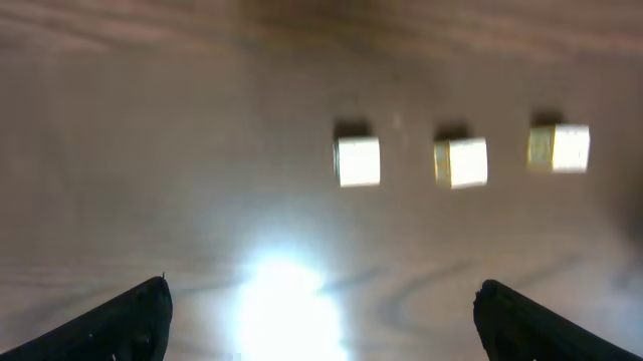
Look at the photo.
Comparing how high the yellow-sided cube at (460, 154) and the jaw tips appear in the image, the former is higher.
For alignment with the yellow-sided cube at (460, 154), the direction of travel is right.
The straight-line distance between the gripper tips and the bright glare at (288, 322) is 0.210 m.
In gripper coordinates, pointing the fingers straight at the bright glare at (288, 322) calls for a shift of 0.030 m to the left and 0.162 m down.
